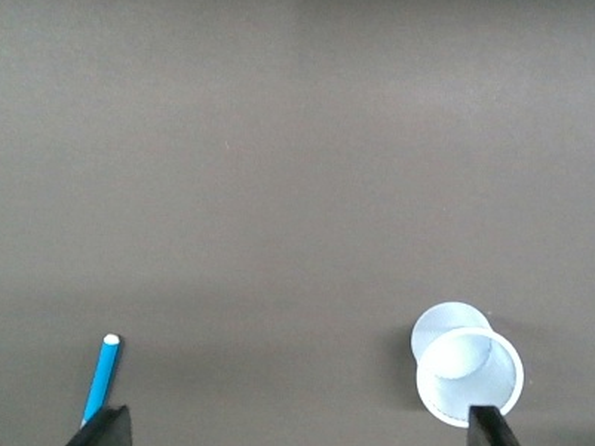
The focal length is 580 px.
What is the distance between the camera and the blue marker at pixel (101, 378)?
606 mm
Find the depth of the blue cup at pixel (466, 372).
549 mm
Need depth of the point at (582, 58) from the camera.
522 mm
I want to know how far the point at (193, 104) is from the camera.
562 mm
